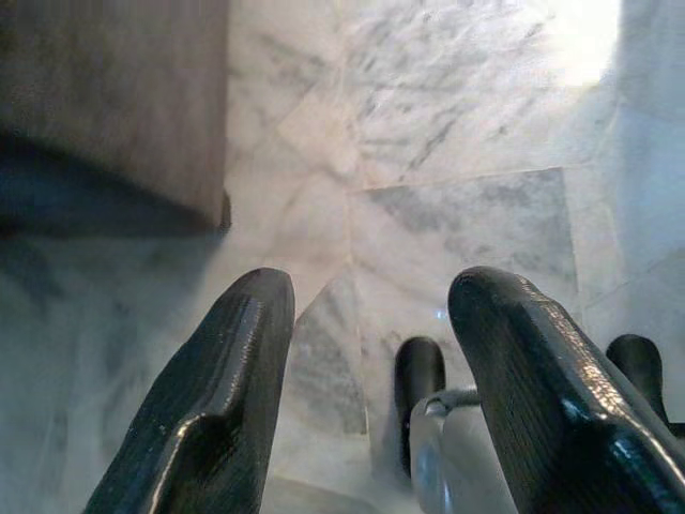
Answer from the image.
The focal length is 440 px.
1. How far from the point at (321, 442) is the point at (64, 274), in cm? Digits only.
56.7
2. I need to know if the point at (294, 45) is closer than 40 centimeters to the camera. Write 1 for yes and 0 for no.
0
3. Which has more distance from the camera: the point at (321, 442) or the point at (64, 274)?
point at (64, 274)
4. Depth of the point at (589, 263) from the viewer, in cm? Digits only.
62.1
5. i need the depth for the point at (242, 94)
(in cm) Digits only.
70.8
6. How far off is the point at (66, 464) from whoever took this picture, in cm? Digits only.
71.8
